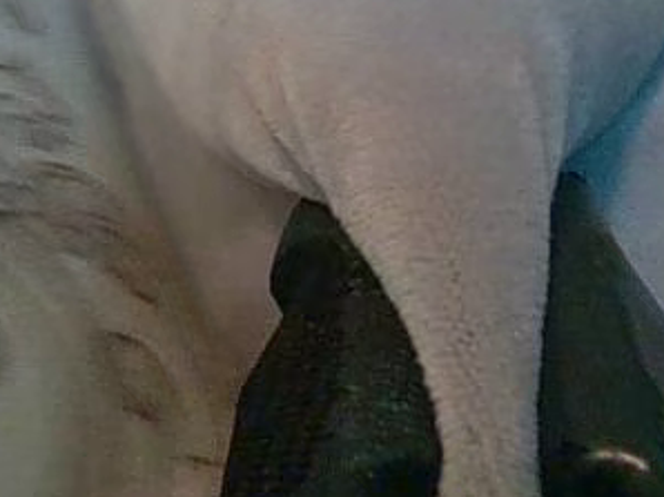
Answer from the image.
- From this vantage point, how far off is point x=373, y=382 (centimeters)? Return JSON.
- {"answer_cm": 6.3}
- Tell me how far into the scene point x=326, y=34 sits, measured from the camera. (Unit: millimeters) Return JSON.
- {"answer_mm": 80}
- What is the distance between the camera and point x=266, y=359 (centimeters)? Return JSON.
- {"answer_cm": 6.9}
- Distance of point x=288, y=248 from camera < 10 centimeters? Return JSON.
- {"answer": true}
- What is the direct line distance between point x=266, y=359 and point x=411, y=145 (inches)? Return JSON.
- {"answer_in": 0.7}
